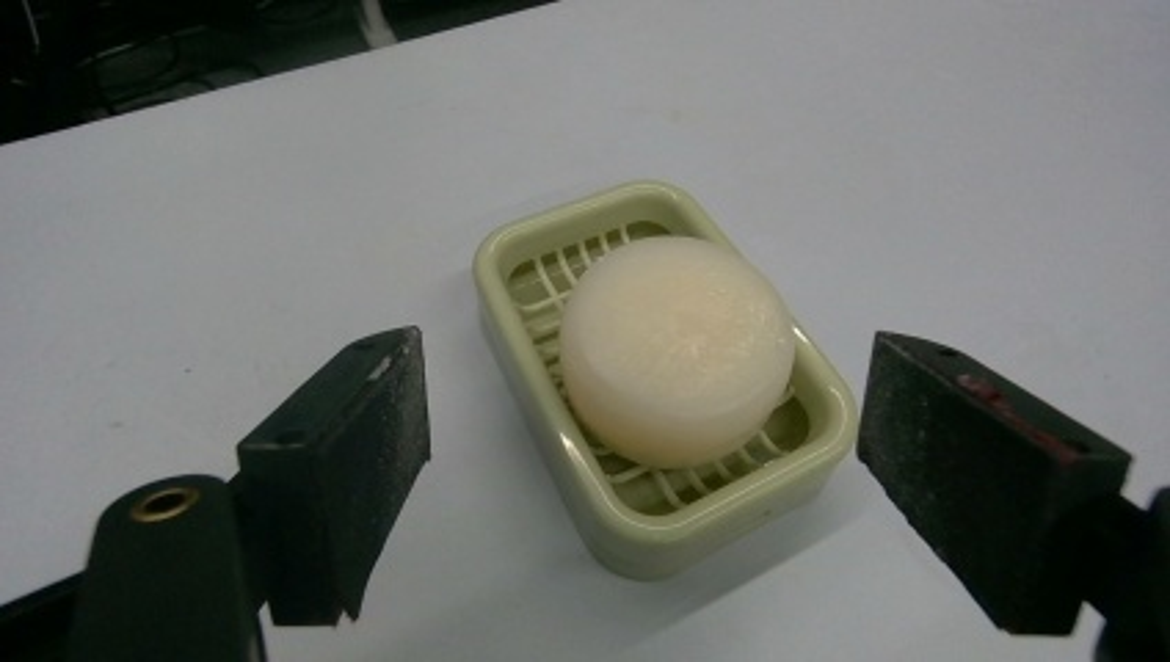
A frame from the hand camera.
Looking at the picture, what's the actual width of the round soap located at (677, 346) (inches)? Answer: Looks like 2.6 in.
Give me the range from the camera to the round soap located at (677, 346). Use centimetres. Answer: Its depth is about 15.9 cm.
